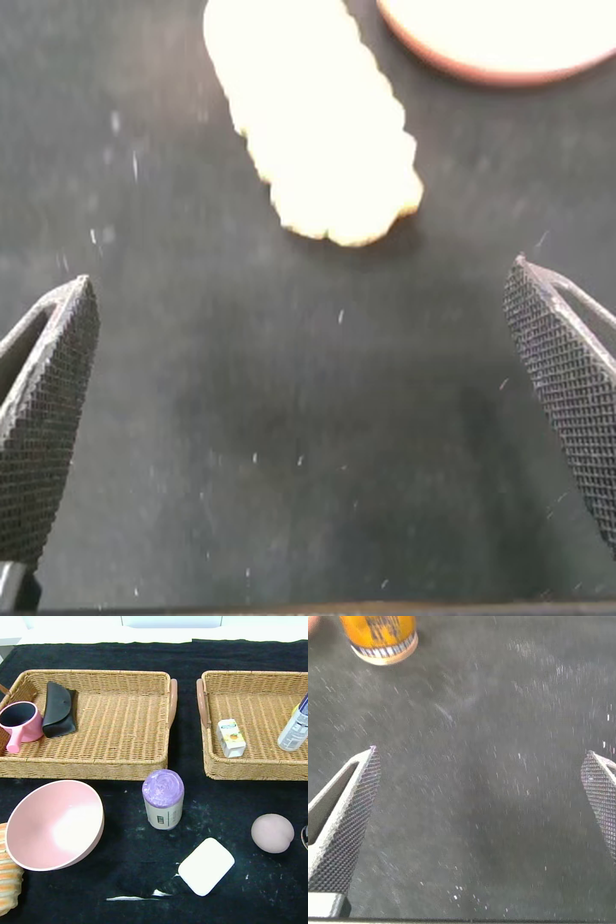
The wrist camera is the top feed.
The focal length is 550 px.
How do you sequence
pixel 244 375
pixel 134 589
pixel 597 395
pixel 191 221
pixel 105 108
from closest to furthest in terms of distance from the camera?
pixel 597 395
pixel 134 589
pixel 244 375
pixel 191 221
pixel 105 108

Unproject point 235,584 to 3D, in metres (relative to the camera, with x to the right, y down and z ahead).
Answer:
(-0.024, 0.091, 0.180)

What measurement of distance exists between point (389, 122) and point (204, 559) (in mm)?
177

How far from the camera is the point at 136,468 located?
0.633 feet

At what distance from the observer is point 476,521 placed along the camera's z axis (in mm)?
196

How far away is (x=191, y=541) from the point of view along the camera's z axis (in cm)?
18.5

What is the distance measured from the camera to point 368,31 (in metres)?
0.291

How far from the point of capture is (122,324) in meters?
0.214

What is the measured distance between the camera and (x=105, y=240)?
229 millimetres

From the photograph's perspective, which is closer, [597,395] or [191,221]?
[597,395]

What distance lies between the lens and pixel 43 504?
0.291 ft

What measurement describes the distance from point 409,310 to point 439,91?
0.394 feet

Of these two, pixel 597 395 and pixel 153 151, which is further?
pixel 153 151

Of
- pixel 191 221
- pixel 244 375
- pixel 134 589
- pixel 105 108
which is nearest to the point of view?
pixel 134 589

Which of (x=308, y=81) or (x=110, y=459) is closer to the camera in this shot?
(x=110, y=459)

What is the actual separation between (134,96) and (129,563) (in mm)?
207

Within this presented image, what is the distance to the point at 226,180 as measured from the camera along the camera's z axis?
0.245 meters

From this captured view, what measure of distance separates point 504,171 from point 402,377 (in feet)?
0.366

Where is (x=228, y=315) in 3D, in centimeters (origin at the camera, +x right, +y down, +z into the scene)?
(-3.2, 0.3, 21.9)

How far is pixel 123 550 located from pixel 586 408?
0.499 feet

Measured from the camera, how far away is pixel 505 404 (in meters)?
0.214

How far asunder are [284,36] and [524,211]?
129 millimetres

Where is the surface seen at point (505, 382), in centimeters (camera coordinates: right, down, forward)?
(7.4, 2.8, 21.8)
